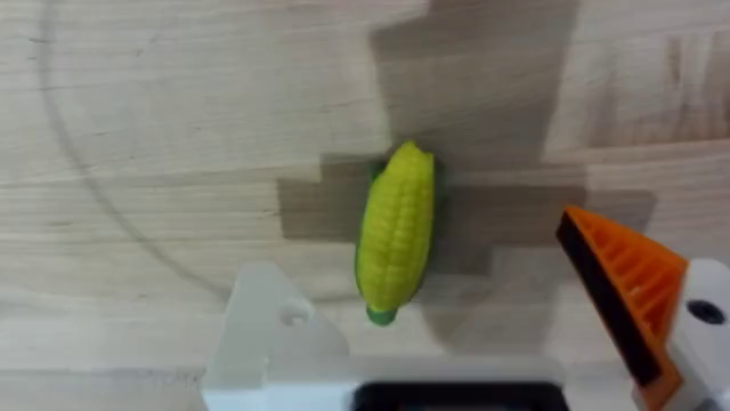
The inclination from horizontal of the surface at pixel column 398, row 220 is 22 degrees.
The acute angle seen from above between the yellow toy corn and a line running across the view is 80 degrees.
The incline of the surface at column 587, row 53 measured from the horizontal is 0 degrees.
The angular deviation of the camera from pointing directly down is 27 degrees.
